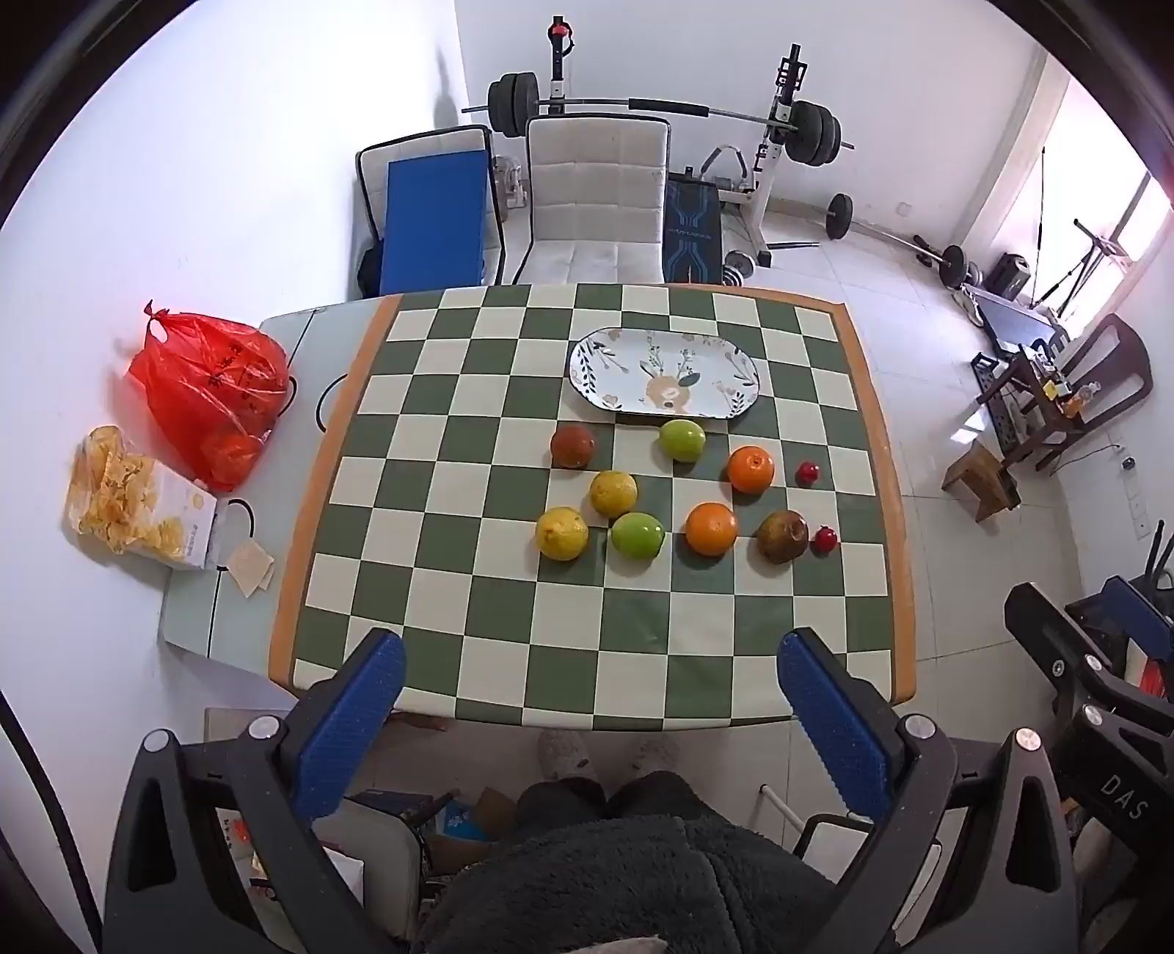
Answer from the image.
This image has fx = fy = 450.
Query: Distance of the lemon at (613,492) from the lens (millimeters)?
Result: 529 millimeters.
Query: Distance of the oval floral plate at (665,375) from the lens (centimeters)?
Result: 64.4 centimeters.
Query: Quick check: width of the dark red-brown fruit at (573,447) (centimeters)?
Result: 5.8 centimeters.
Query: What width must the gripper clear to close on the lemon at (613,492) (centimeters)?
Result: 6.0 centimeters.
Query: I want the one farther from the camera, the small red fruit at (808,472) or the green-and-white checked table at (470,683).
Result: The small red fruit.
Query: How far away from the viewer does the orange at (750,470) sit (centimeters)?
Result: 54.4 centimeters.
